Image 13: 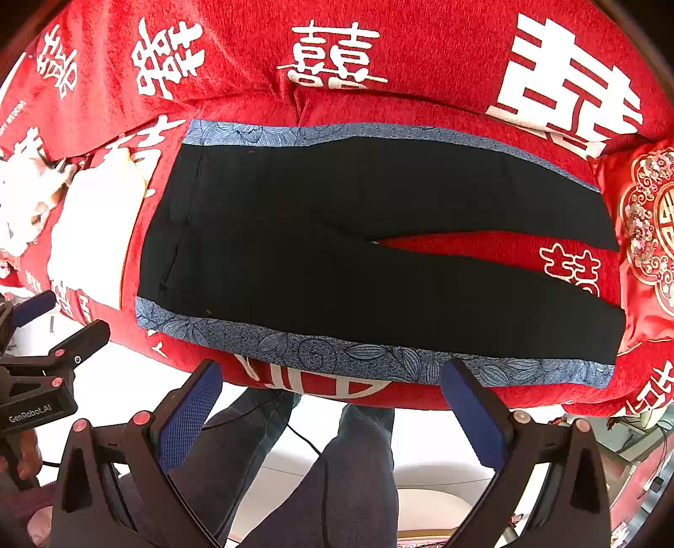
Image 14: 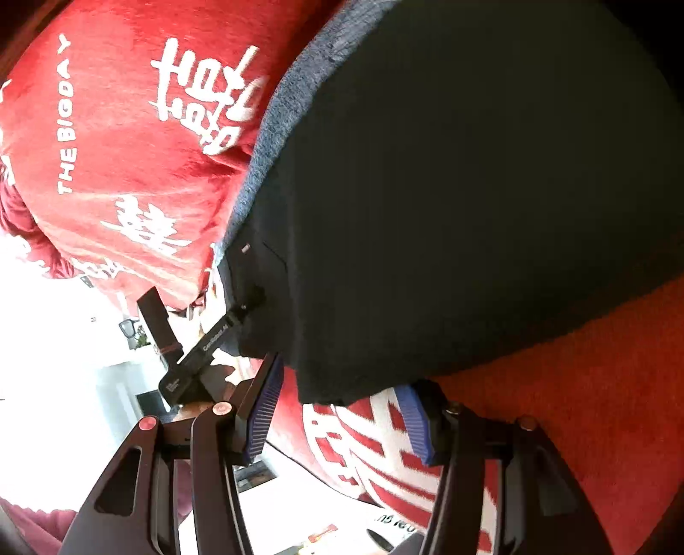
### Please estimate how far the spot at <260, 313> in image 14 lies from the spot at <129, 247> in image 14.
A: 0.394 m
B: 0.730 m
A

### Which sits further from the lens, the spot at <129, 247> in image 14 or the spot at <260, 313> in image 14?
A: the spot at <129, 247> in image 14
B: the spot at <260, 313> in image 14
A

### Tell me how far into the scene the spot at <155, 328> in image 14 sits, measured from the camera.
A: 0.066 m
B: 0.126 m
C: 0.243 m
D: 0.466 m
C

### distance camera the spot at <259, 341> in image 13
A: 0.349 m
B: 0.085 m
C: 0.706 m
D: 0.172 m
A

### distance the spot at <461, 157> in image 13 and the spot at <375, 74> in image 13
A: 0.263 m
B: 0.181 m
B

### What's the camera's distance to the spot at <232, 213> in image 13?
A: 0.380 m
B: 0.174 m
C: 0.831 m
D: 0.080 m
A

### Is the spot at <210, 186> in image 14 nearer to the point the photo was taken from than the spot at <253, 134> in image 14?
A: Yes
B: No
B

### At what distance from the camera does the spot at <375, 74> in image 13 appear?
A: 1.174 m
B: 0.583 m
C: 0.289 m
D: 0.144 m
C

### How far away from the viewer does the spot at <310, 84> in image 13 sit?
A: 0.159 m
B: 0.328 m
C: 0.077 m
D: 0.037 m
B

